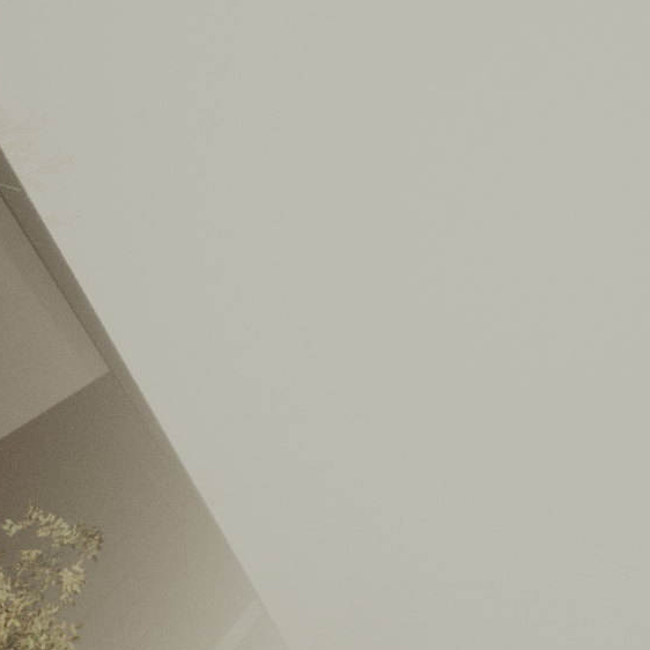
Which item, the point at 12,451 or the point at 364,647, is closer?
the point at 12,451

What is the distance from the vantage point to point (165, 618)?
10.4m

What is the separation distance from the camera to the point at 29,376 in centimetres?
785

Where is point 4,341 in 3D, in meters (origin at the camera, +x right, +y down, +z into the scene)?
(-6.38, 0.33, 7.18)

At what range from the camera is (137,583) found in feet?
28.0

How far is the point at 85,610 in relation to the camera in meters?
7.50

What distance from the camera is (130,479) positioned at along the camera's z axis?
6.87m

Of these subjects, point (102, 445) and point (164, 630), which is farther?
point (164, 630)

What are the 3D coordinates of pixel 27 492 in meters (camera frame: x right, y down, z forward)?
(-4.34, 2.43, 5.30)

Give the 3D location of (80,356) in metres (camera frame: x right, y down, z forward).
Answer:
(-5.70, 0.74, 8.46)

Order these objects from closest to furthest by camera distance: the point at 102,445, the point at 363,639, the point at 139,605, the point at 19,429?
the point at 19,429 → the point at 102,445 → the point at 139,605 → the point at 363,639

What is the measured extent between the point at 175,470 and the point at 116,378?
3041 millimetres

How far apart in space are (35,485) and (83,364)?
393 centimetres

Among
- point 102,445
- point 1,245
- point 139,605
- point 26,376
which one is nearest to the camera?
point 102,445

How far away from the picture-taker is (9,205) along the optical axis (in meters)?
3.61

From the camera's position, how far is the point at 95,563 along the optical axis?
7.09m

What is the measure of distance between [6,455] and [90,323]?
6.86 ft

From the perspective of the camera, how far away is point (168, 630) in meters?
10.9

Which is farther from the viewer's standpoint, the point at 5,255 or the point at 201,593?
the point at 201,593

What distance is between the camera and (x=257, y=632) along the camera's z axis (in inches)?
727
